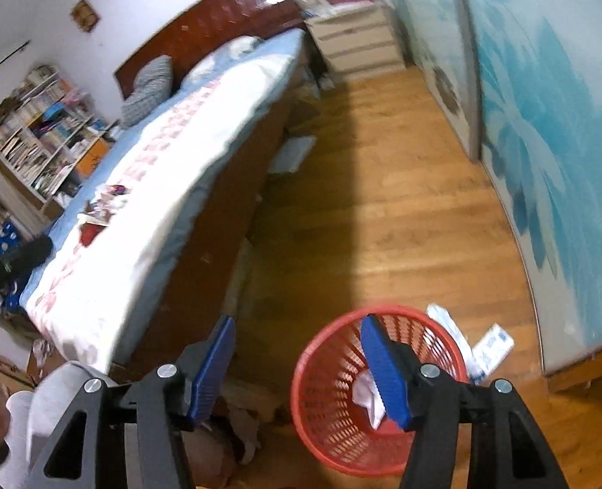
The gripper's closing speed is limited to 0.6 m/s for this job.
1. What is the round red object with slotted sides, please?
A plastic basket
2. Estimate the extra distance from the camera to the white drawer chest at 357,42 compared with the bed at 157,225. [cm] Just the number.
99.2
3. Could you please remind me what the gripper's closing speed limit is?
The gripper's closing speed limit is 0.6 m/s.
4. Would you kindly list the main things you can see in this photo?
I can see a bed, a pillow, a bookshelf, a chest of drawers, a basket, a wooden floor, a panel with a blue leaf pattern and the gripper's fingers.
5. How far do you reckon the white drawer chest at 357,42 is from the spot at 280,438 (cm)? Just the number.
206.7
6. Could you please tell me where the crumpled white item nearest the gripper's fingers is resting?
The crumpled white item is inside the red basket.
